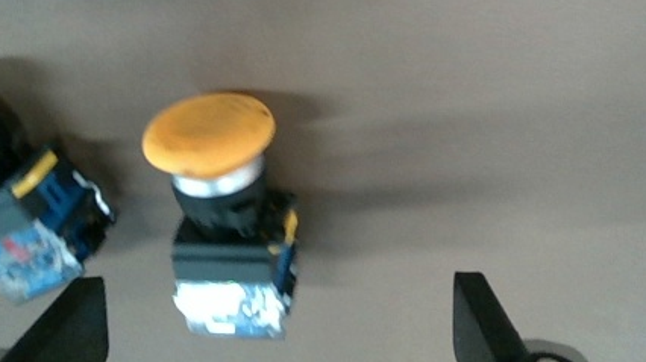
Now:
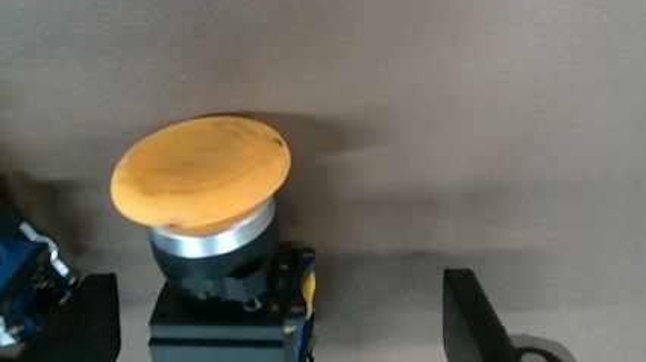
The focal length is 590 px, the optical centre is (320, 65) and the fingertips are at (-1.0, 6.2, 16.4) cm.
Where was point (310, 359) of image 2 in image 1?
[290, 275]
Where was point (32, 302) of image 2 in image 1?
[84, 231]
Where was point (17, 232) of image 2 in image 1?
[71, 179]
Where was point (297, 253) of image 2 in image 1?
[282, 196]
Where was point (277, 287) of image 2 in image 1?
[265, 221]
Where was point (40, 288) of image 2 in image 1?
[89, 221]
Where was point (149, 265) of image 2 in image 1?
[171, 203]
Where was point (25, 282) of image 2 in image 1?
[78, 216]
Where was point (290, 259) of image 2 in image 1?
[276, 201]
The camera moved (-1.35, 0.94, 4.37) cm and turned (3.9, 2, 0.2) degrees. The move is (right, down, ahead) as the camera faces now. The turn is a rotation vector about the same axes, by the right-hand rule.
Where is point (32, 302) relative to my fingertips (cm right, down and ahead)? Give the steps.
Match in image 1: (84, 231)
Lens distortion: small
Without the rotation = (84, 231) rotated by (-3.9, -2, -0.2) degrees = (55, 279)
Shift in x = 55 - 32 = 23 px
Pixels from centre = 55 - 320 = -265 px
Depth = (focal length * move right - pixels from centre * move ahead) / shift = (590 * (-1.35) - (-265) * 4.37) / 23 = (-796.5 - (-1158.05)) / 23 = 361.55 / 23 = 15.7 cm
Right of the camera = (x - centre x) * depth / focal length = (32 - 320) * 15.7 / 590 = -7.7 cm
Down from the camera = (y - centre y) * depth / focal length = (302 - 65) * 15.7 / 590 = 6.3 cm
Offset = (right, down, depth) - fingertips = (-7.7, 6.3, 15.7) - (-1.0, 6.2, 16.4) = (-6.7, 0.1, -0.7) cm
Would closing now pinch that exact spot? no
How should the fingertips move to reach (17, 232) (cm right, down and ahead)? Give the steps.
Match in image 1: (71, 179)
Lens distortion: small
Without the rotation = (71, 179) rotated by (-3.9, -2, -0.2) degrees = (43, 224)
Shift in x = 43 - 17 = 26 px
Pixels from centre = 43 - 320 = -277 px
Depth = (focal length * move right - pixels from centre * move ahead) / shift = (590 * (-1.35) - (-277) * 4.37) / 26 = (-796.5 - (-1210.49)) / 26 = 413.99 / 26 = 15.9 cm
Right of the camera = (x - centre x) * depth / focal length = (17 - 320) * 15.9 / 590 = -8.2 cm
Down from the camera = (y - centre y) * depth / focal length = (232 - 65) * 15.9 / 590 = 4.5 cm
Offset = (right, down, depth) - fingertips = (-8.2, 4.5, 15.9) - (-1.0, 6.2, 16.4) = (-7.2, -1.7, -0.5) cm
Would closing now pinch that exact spot? no
